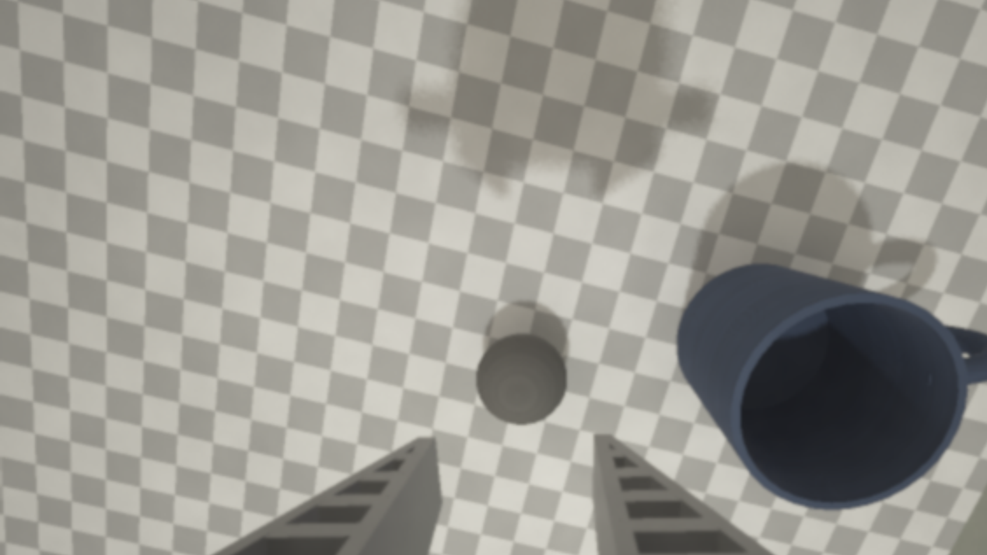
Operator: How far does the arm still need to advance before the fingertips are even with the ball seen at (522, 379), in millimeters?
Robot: 100 millimeters
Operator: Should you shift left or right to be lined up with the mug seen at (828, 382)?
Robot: Right
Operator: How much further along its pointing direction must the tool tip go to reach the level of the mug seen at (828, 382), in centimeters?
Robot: 12.1 centimeters
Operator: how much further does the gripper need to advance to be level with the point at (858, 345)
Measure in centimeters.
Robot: 10.9 centimeters
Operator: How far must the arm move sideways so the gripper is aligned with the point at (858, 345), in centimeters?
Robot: 14.1 centimeters right
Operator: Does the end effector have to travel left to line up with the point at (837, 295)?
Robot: No
